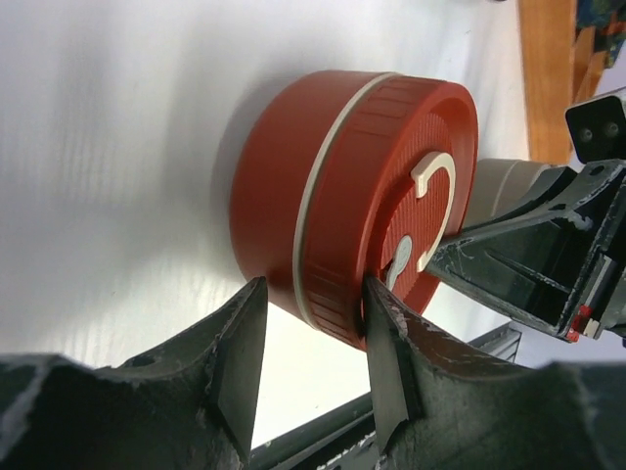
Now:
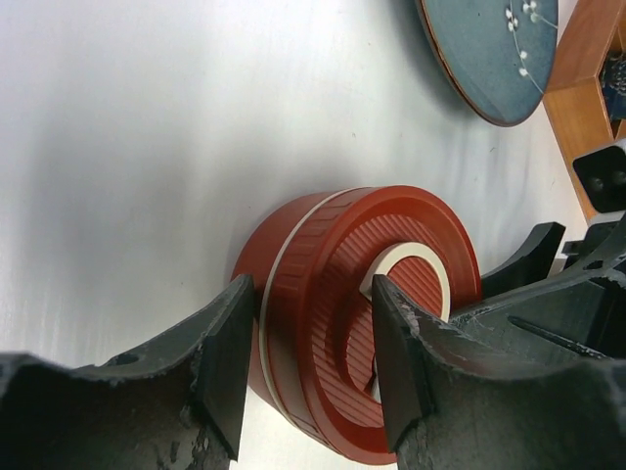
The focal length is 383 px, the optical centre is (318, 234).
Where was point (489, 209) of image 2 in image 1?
hidden
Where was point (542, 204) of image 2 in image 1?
[500, 109]
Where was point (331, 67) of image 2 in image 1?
out of view
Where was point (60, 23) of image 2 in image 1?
out of view
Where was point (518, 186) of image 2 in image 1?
[484, 85]
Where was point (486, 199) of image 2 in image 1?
hidden
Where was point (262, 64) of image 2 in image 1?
out of view
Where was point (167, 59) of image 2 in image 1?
out of view
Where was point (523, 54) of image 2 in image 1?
out of view
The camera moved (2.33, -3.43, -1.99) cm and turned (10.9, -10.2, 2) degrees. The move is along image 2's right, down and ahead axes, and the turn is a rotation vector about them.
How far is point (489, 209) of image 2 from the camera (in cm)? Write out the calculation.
Match in image 1: hidden, so can't triangulate
Estimated depth ~ 33.1 cm
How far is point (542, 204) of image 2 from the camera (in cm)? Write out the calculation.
Match in image 1: (500, 109)
Lens distortion: small
With the camera's turn undone = (500, 109) rotated by (-10.9, 10.2, -2) degrees = (577, 169)
Shift in x = 577 - 542 = 35 px
Pixels from centre = 577 - 318 = 259 px
Depth = (focal length * move right - pixels from centre * move ahead) / shift = (383 * 2.33 - 259 * (-1.99)) / 35 = (892.39 - (-515.41)) / 35 = 1407.8 / 35 = 40.2 cm
